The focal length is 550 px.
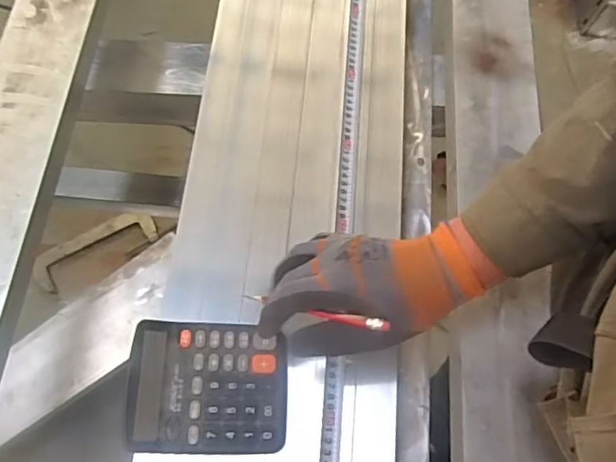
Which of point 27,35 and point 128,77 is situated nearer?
point 27,35

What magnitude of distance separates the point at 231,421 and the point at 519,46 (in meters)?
0.553

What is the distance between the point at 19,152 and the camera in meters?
0.602

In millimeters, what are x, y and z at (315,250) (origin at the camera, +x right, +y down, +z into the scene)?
(7, 17, 487)

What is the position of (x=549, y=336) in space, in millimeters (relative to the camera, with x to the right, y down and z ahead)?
(161, 70, 377)

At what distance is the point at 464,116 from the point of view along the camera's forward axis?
0.647 m

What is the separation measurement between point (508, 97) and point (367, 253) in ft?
1.079

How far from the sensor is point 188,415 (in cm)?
50.9

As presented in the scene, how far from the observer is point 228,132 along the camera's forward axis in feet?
2.085

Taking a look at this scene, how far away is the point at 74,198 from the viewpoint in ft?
3.075

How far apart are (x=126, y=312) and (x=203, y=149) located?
66.4 cm

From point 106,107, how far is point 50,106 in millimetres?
267

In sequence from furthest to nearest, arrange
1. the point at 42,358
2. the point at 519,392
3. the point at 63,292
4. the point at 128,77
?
the point at 63,292
the point at 42,358
the point at 128,77
the point at 519,392

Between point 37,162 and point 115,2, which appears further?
point 115,2

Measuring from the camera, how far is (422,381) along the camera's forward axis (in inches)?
26.81

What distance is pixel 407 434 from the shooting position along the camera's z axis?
65.8 cm

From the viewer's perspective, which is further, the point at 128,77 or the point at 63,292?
the point at 63,292

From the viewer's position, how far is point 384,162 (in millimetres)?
625

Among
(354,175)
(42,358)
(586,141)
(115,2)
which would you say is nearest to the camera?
(586,141)

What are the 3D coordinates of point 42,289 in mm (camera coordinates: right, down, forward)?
(-620, 137, 1280)

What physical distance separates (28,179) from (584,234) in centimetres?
54.0

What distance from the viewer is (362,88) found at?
2.194ft

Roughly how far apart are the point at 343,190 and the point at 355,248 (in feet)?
0.549
